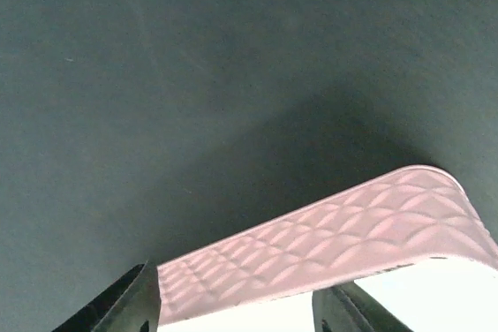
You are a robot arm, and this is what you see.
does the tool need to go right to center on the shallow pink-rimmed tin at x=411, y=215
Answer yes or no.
Yes.

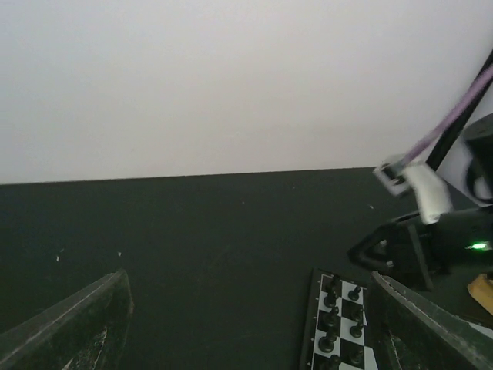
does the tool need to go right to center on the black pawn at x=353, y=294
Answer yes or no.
Yes.

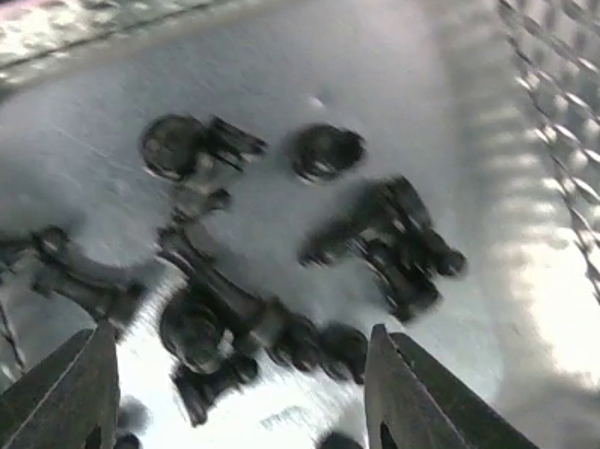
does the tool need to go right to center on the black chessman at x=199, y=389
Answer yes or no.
No.

